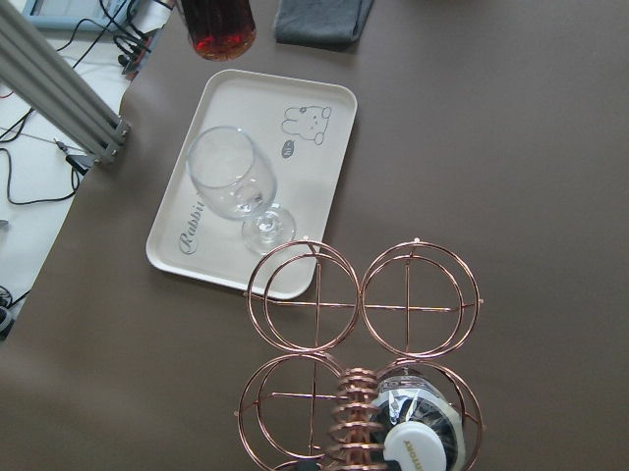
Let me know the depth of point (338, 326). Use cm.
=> Its depth is about 52.4 cm.
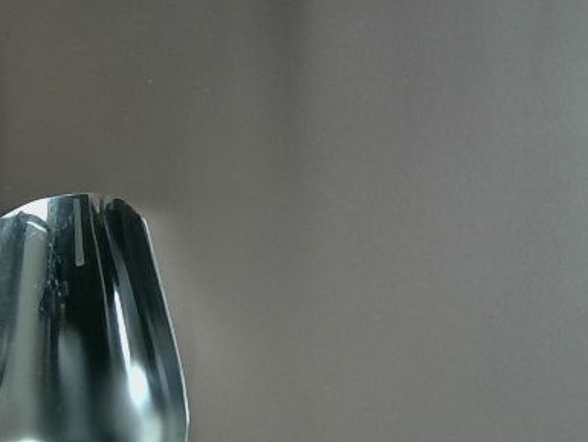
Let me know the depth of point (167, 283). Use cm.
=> Its depth is about 31.9 cm.
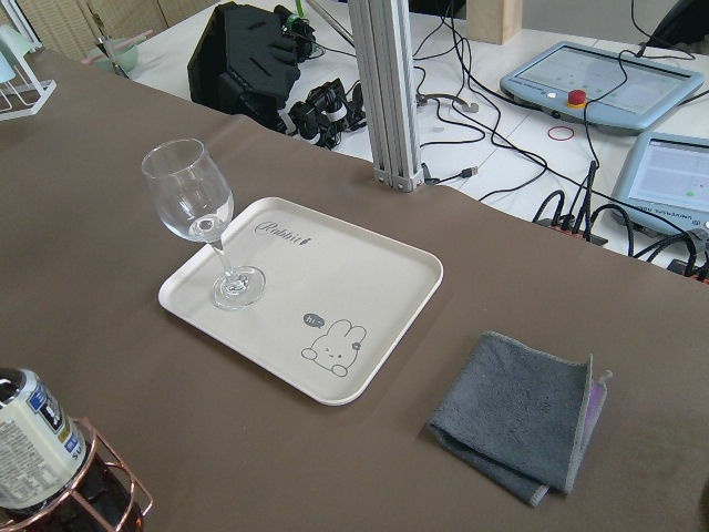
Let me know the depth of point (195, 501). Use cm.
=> Its depth is about 46.5 cm.
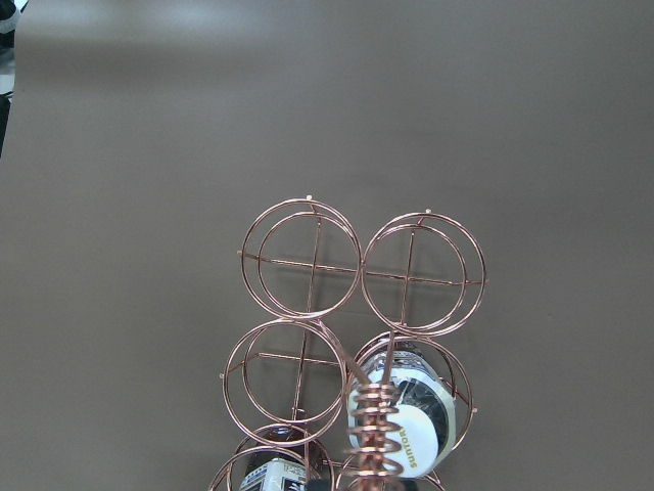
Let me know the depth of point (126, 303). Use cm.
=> Its depth is about 46.5 cm.
